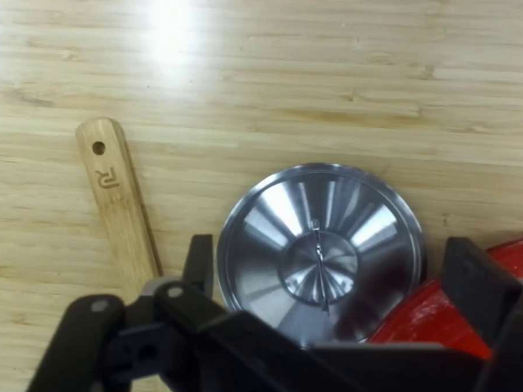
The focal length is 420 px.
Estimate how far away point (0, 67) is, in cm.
24.5
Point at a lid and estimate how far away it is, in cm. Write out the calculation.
Position in the image: (320, 255)
Edges: (235, 207), (405, 295)
Size in the image = √((405 - 235)² + (295 - 207)²) = 191 px
True size ≈ 10.9 cm
Distance = focal length · true size / size in the image = 420 · 10.9 / 191 = 24.0 cm
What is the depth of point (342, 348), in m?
0.097
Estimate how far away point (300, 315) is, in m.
0.246
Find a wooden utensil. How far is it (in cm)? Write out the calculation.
Position in the image: (102, 140)
Edges: (99, 213), (140, 202)
Size in the image = √((140 - 99)² + (213 - 202)²) = 42 px
True size ≈ 2.4 cm
Distance = focal length · true size / size in the image = 420 · 2.4 / 42 = 24.0 cm
